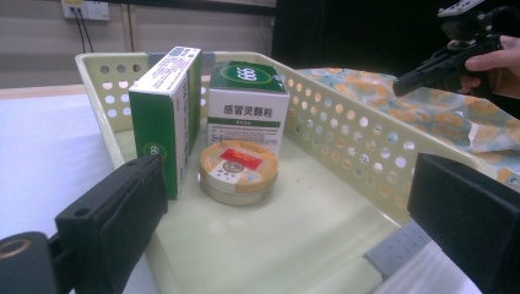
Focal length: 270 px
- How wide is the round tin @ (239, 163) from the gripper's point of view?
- 6.6 cm
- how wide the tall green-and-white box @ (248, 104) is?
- 7.5 cm
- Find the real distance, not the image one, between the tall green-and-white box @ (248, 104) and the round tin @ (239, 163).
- 5.7 cm
